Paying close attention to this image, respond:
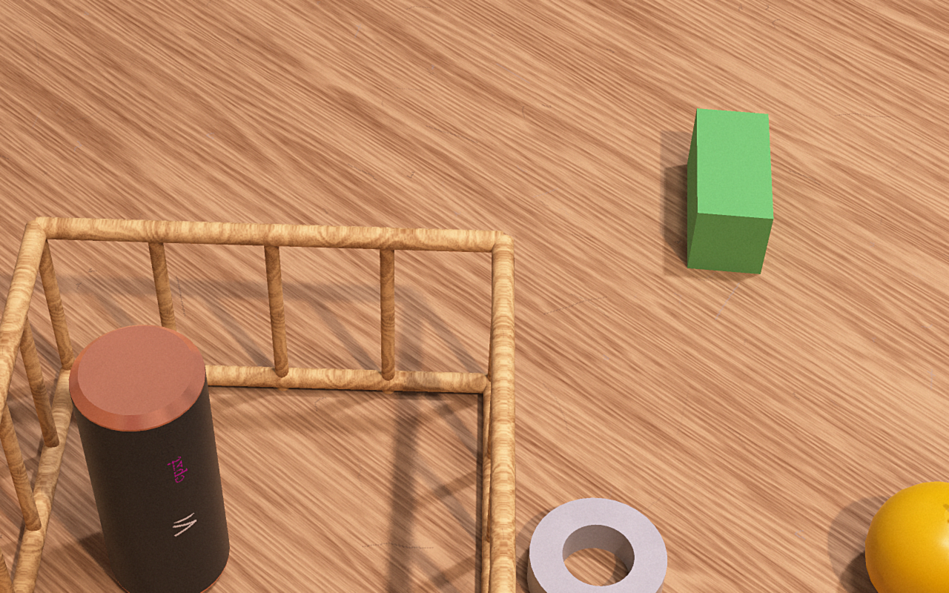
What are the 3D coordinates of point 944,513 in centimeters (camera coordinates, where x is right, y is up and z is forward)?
(20.0, -9.2, 72.2)

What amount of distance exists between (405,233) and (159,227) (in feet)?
0.354

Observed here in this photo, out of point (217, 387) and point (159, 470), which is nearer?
point (159, 470)

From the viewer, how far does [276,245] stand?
2.456ft

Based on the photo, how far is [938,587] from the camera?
71.5 cm

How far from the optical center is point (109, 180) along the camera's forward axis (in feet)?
3.019

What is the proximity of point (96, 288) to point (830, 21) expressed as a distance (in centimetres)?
46.9

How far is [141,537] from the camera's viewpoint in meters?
0.704

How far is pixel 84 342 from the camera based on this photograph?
2.771ft

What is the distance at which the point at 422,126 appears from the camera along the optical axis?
95.7 cm

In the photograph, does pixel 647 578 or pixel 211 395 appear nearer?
pixel 647 578

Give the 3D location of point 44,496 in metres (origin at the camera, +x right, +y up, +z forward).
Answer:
(-0.195, -0.091, 0.770)

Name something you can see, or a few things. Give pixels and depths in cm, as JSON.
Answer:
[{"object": "block", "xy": [729, 191], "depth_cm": 87.1}]

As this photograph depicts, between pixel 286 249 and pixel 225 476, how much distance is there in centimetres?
14.7

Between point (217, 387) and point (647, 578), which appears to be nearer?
point (647, 578)

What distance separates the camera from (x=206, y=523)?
0.716 metres

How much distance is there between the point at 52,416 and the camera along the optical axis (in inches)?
30.49

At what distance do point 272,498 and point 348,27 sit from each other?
340mm
